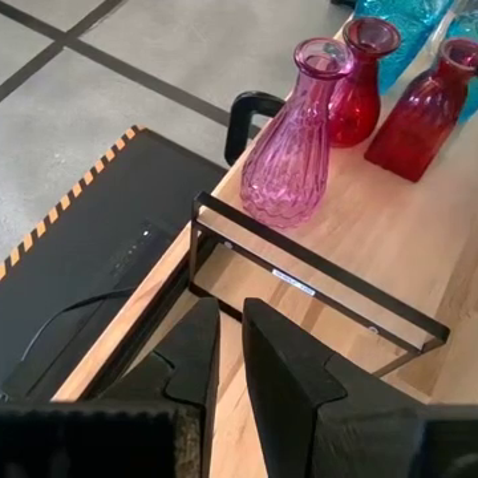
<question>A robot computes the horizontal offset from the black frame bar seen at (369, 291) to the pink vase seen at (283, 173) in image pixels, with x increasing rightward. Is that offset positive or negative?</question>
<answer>Negative.</answer>
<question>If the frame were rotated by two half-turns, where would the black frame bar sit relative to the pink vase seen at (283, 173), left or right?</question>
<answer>Right.</answer>
